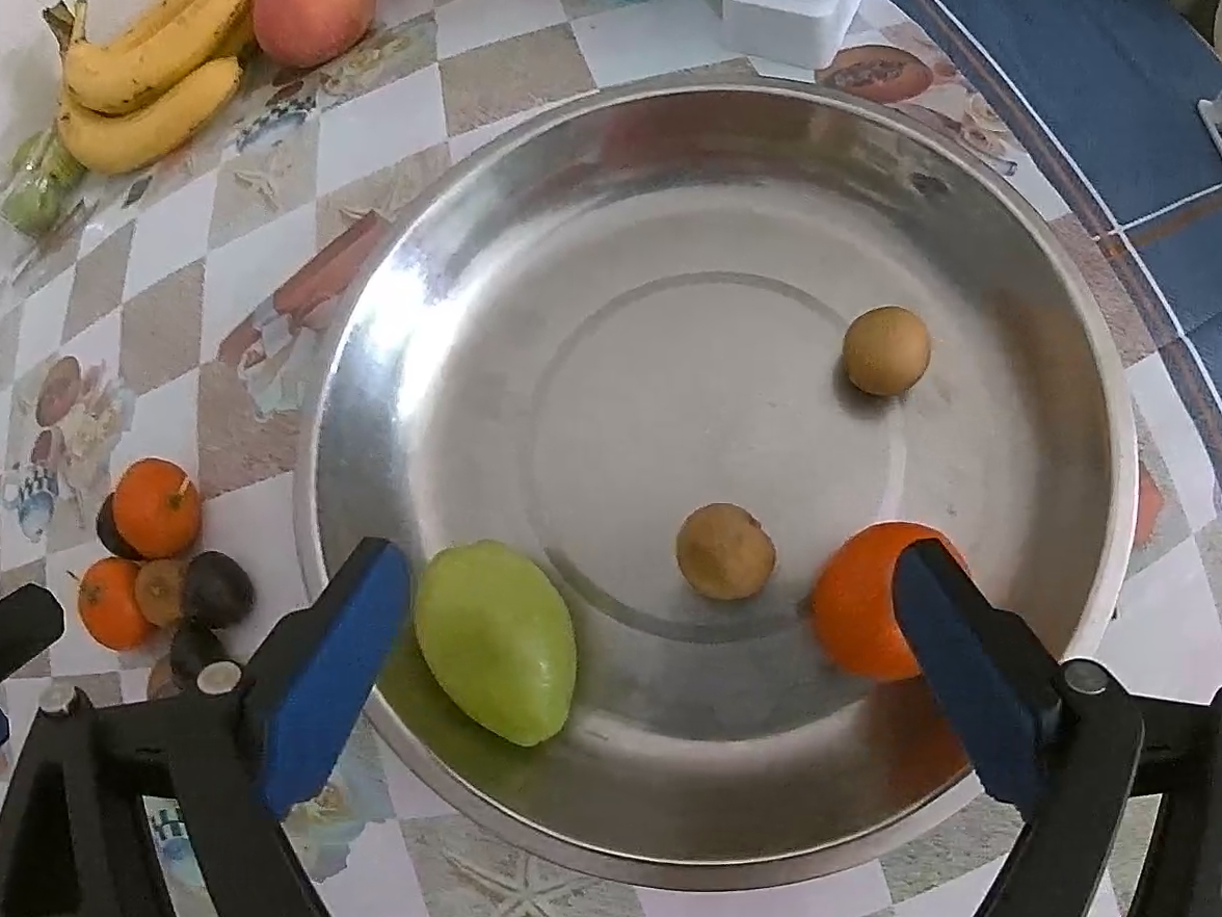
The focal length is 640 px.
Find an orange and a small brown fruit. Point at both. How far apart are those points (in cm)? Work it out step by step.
Orange: pixel (869, 602), depth ≈ 13.0 cm
Small brown fruit: pixel (725, 551), depth ≈ 14.7 cm
Offset across the image ≈ 3.2 cm
Depth offset = 14.7 - 13.0 = 1.7 cm
Total distance = sqrt(offset across the image^2 + depth offset^2) = sqrt(3.2^2 + 1.7^2) = 3.6 cm
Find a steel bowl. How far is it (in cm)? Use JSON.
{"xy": [463, 236], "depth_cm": 20.1}
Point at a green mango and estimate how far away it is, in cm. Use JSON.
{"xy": [497, 642], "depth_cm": 13.6}
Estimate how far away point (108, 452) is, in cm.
21.5
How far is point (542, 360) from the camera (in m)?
0.201
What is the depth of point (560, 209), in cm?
21.2
